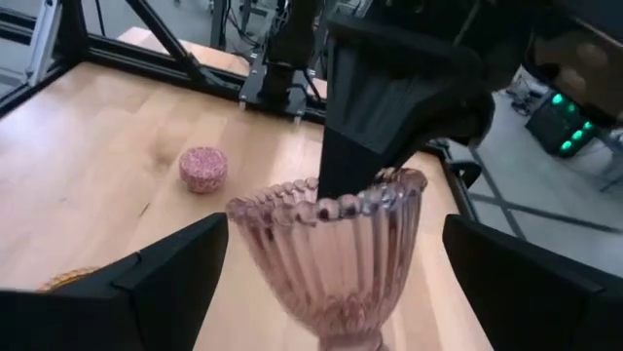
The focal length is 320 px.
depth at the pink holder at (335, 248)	8.4 cm
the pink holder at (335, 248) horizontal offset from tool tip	0.4 cm left
